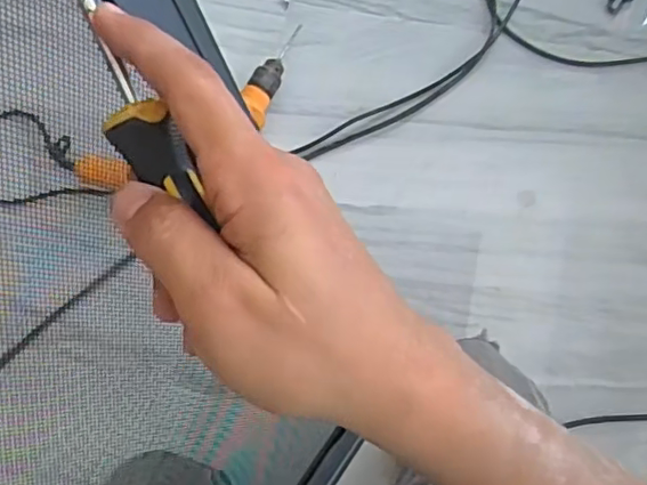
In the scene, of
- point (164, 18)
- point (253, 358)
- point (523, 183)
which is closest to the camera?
point (253, 358)

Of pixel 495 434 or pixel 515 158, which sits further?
pixel 515 158

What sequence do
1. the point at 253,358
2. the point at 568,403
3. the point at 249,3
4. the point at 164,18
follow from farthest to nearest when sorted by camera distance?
the point at 249,3
the point at 568,403
the point at 164,18
the point at 253,358

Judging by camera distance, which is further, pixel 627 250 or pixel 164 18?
pixel 627 250

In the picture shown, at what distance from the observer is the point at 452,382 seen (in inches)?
8.55

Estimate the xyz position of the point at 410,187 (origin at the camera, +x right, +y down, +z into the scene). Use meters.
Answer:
(0.121, -0.076, 0.903)

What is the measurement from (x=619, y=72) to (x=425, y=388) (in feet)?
2.944

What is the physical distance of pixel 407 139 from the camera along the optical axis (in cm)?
91.1

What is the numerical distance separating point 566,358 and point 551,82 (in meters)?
0.418

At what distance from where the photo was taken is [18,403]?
0.886 metres

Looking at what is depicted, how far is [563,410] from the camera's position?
30.34 inches

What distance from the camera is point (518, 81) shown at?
964 millimetres

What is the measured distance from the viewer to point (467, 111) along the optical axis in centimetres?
95.1

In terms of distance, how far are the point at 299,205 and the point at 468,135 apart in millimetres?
737

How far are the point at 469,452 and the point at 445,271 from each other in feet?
2.189

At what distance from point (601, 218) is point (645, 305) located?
0.124 meters

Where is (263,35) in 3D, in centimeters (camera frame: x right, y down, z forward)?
(-9.2, -31.7, 100.6)

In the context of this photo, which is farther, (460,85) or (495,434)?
(460,85)

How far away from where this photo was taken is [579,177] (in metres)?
0.878

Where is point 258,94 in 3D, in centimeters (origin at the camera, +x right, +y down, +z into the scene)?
(-9.1, -20.9, 92.5)

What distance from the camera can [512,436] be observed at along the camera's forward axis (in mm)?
219

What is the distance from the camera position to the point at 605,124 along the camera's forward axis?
0.923 m

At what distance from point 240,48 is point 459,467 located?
86.1 cm
